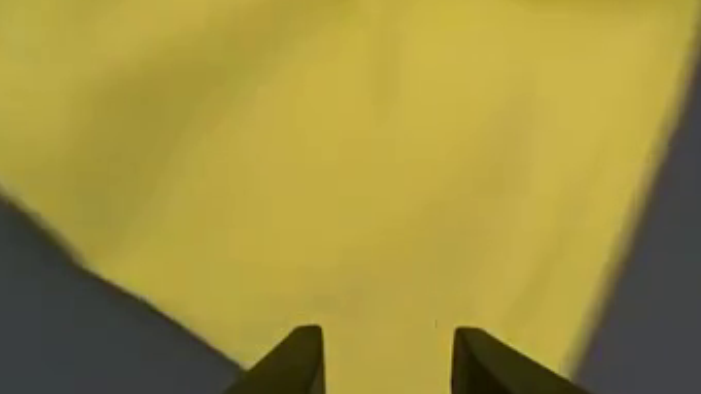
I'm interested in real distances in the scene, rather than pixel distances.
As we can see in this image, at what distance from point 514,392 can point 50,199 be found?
12.3cm

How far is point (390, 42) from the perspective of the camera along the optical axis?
193 millimetres

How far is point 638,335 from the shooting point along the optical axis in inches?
7.87

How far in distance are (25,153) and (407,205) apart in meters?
0.098

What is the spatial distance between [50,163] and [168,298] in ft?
0.140

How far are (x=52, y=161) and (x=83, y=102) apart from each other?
1.6cm

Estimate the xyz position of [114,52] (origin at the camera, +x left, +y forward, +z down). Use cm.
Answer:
(5.8, 16.7, -3.5)

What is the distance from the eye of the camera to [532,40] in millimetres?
205

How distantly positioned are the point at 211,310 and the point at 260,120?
0.051 meters

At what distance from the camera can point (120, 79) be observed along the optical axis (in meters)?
0.166

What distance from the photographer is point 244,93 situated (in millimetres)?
178

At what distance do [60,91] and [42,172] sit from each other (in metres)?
0.020

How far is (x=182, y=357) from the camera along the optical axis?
16.3cm

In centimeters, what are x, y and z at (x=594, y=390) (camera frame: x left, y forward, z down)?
(-7.2, 19.3, 5.7)

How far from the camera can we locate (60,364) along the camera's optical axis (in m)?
0.155

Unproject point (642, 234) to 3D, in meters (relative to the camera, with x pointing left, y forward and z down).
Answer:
(-0.090, 0.206, 0.012)

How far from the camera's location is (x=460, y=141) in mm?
193

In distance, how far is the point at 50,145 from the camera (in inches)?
6.30
